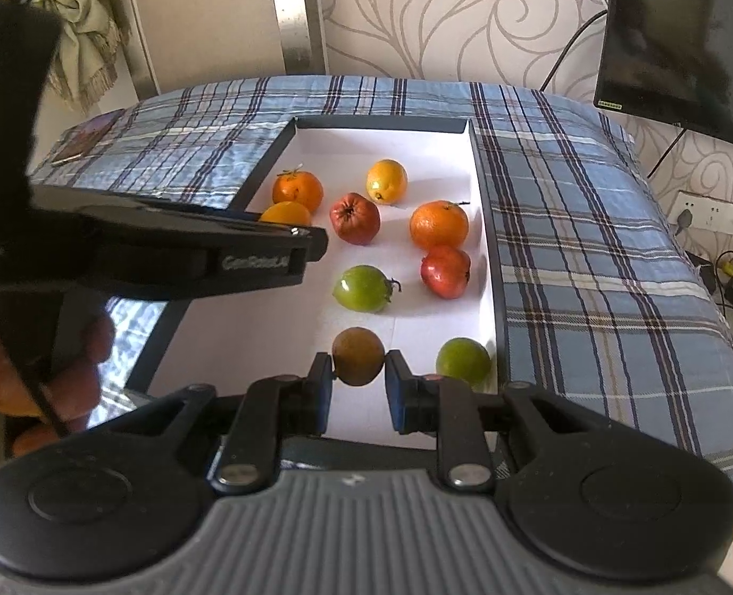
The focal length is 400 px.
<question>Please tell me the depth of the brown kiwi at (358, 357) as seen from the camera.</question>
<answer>135 mm.</answer>
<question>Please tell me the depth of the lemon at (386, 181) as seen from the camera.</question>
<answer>287 mm.</answer>
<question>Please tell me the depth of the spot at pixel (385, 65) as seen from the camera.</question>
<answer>581 mm.</answer>
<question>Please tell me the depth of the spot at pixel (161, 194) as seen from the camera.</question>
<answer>348 mm.</answer>
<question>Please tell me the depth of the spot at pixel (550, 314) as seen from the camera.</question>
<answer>222 mm.</answer>
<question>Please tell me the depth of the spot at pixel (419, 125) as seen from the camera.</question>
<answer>336 mm.</answer>
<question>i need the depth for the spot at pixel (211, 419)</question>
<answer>81 mm.</answer>
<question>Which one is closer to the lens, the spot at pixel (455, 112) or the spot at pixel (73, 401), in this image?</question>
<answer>The spot at pixel (73, 401).</answer>
